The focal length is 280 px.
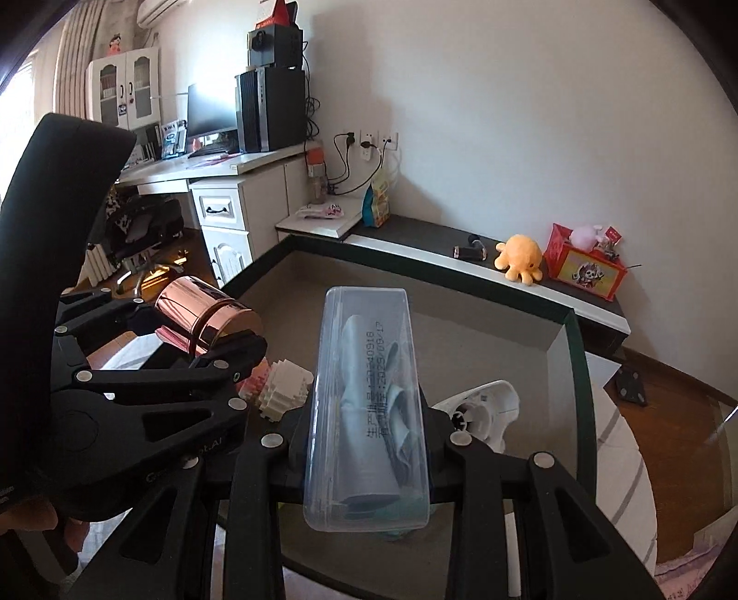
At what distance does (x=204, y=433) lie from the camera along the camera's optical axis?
0.237 ft

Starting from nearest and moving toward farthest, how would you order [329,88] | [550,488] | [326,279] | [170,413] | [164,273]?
[550,488] < [170,413] < [326,279] < [329,88] < [164,273]

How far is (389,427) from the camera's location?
0.263 feet

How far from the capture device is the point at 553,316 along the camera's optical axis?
0.208 m

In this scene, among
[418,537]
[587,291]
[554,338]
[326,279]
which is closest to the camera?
[418,537]

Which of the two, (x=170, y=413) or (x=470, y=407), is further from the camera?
(x=470, y=407)

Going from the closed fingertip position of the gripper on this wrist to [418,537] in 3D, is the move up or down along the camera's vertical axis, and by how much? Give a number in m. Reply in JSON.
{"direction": "down", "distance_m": 0.089}

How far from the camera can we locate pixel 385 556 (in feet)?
0.375

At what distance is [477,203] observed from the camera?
41.58 inches

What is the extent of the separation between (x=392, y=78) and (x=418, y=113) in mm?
190

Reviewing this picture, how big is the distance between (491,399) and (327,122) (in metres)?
1.329

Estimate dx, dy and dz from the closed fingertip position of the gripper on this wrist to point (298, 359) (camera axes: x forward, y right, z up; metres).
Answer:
(0.088, -0.053, 0.003)

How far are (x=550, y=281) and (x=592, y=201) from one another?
425 millimetres

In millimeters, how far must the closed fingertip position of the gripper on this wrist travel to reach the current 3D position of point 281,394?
63

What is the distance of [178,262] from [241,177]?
1178 mm

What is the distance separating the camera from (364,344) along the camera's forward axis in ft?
0.338

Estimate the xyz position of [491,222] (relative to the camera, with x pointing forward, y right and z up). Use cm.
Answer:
(107.9, 54.3, 40.0)

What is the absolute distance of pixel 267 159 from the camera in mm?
891

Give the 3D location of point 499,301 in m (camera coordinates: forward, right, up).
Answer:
(0.224, 0.116, 0.013)

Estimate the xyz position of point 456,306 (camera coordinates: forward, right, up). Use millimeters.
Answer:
(243, 82, 8)

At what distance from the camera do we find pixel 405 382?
93 millimetres

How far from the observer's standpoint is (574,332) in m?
0.182

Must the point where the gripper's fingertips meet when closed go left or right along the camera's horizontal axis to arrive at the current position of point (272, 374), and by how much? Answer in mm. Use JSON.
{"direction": "left", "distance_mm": 59}

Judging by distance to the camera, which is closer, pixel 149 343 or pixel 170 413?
pixel 170 413

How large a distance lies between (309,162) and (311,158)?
0.076 feet

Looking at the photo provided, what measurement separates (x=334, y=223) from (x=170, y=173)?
0.783m

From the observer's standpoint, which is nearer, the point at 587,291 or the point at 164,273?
the point at 587,291
